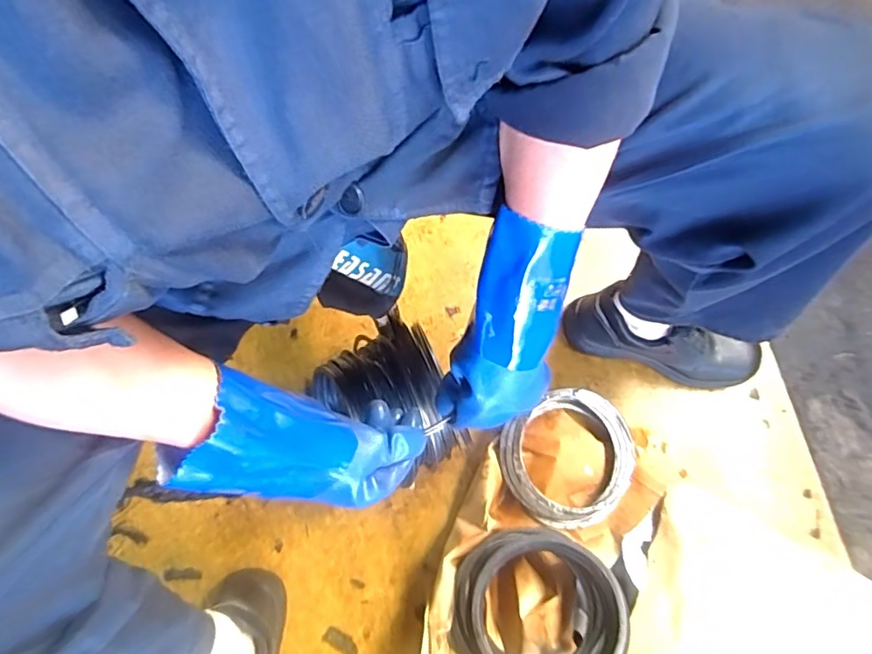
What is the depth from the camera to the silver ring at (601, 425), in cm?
72.1
